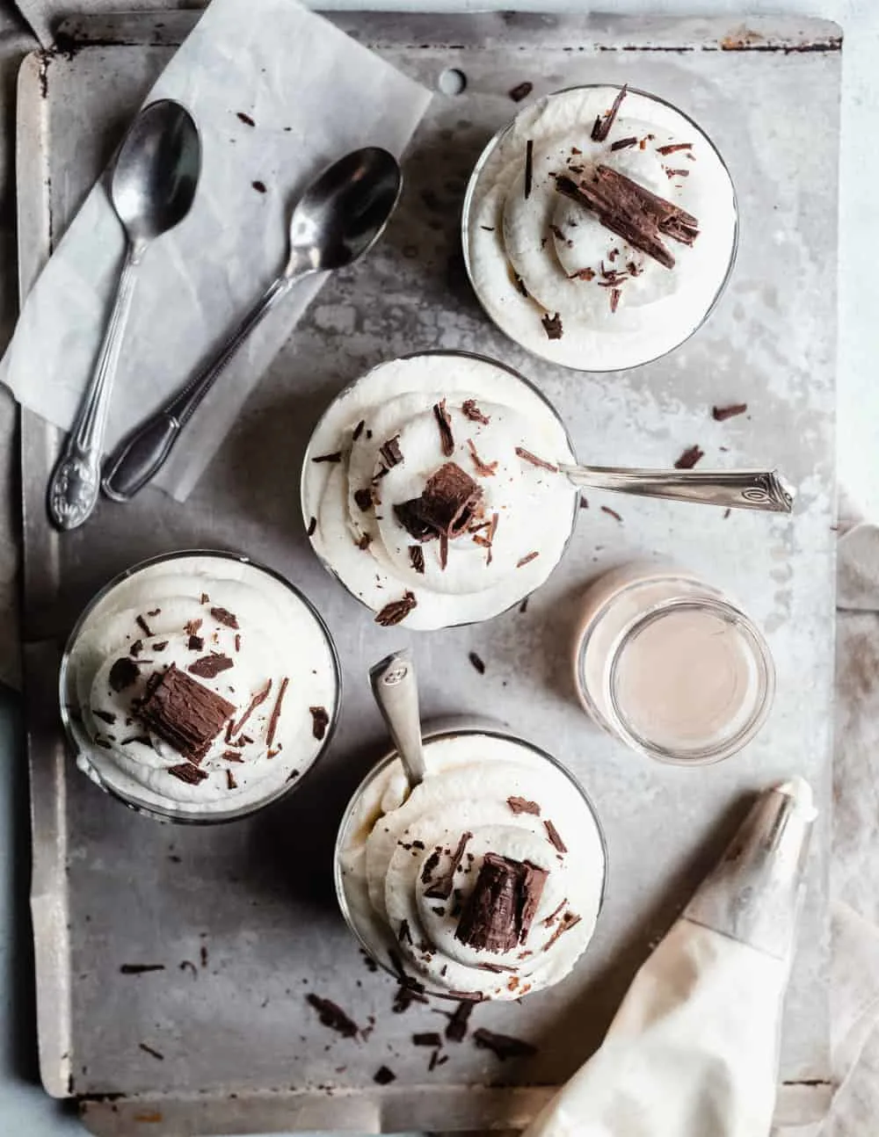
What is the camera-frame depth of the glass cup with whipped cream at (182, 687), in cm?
70.3
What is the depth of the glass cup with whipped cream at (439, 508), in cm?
70.5
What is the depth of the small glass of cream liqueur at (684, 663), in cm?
75.4
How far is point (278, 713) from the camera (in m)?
0.701
